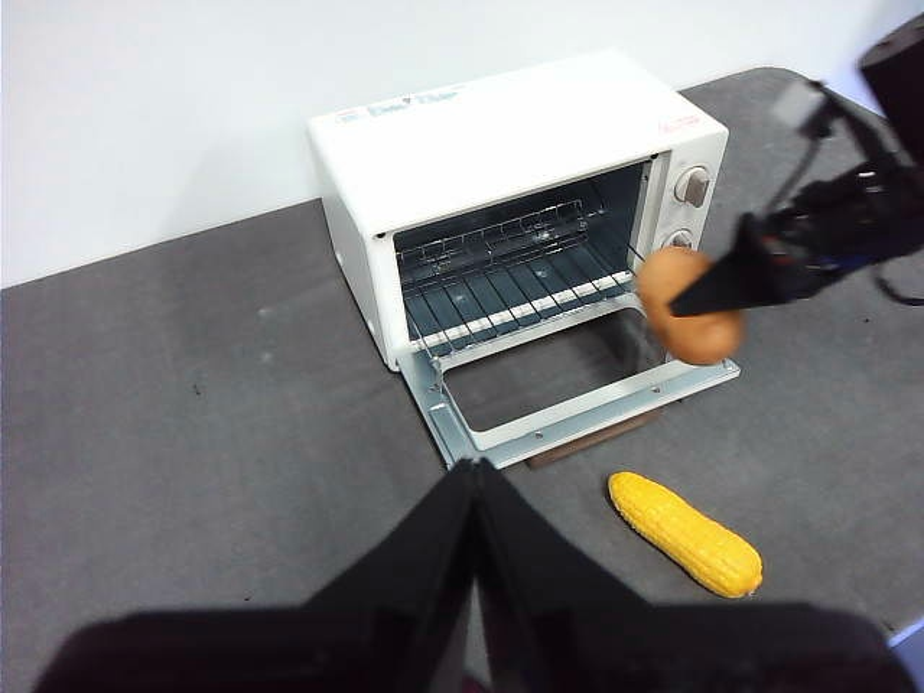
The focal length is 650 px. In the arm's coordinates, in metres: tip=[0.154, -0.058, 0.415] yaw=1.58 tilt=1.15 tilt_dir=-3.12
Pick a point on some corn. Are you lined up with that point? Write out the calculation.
Corn: at (708, 549)
Where the gripper would land if lowered straight down: below the picture
Offset right in the picture ≈ 0.166 m
Offset up in the picture ≈ 0.184 m
Picture right, in the arm's axes = (cos(yaw), sin(yaw)) = (cos(1.58), sin(1.58)) = (-0.009, 1.000)
Picture up, in the arm's axes = (-sin(yaw), cos(yaw)) = (-1.000, -0.009)
Move = offset right × picture right + offset up × picture up = 0.166 × (-0.009, 1.000) + 0.184 × (-1.000, -0.009) = (-0.185, 0.164) m
Target = tip + move = (0.154, -0.058) + (-0.185, 0.164) = (-0.031, 0.106) m
Distance to move = √((-0.185)² + 0.164²) = 0.247 m
Lined up (within 0.02 m)? 0.247 ≥ 0.02, so no
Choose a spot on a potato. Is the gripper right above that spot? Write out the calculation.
Potato: at (700, 340)
Where the gripper would land if lowered straight down: below the picture
Offset right in the picture ≈ 0.160 m
Offset up in the picture ≈ 0.284 m
Picture right, in the arm's axes = (cos(yaw), sin(yaw)) = (cos(1.58), sin(1.58)) = (-0.009, 1.000)
Picture up, in the arm's axes = (-sin(yaw), cos(yaw)) = (-1.000, -0.009)
Move = offset right × picture right + offset up × picture up = 0.160 × (-0.009, 1.000) + 0.284 × (-1.000, -0.009) = (-0.285, 0.157) m
Target = tip + move = (0.154, -0.058) + (-0.285, 0.157) = (-0.131, 0.099) m
Distance to move = √((-0.285)² + 0.157²) = 0.325 m
Lined up (within 0.02 m)? 0.325 ≥ 0.02, so no
